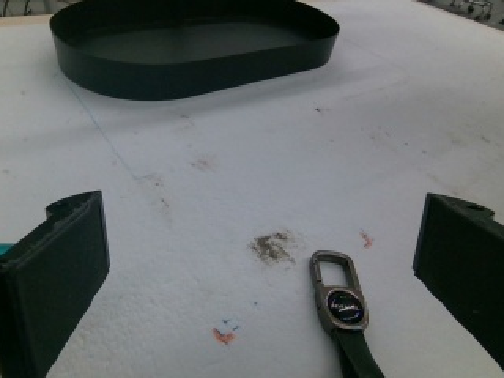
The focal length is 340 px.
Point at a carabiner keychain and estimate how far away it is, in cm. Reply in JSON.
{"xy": [339, 300], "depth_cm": 15.3}
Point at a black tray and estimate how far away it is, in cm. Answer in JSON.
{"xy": [144, 49], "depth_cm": 32.9}
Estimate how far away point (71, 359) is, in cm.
12.9
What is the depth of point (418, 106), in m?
0.321
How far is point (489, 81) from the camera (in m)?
0.395
